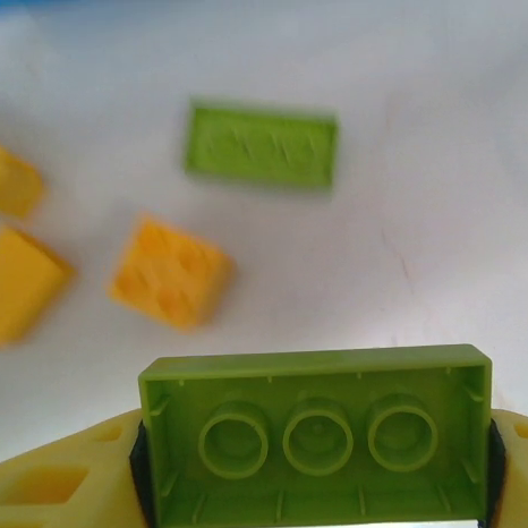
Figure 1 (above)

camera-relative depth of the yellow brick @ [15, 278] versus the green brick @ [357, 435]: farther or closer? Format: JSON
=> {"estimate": "farther"}
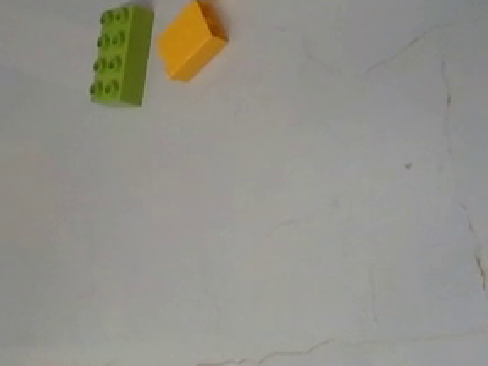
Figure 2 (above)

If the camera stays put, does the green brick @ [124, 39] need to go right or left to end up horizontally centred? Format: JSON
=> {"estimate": "right"}
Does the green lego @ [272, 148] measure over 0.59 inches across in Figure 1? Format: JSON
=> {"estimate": true}
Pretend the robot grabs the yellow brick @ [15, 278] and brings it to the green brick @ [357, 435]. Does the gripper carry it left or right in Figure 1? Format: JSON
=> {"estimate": "right"}
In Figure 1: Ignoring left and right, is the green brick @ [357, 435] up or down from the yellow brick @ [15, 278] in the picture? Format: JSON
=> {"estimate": "down"}
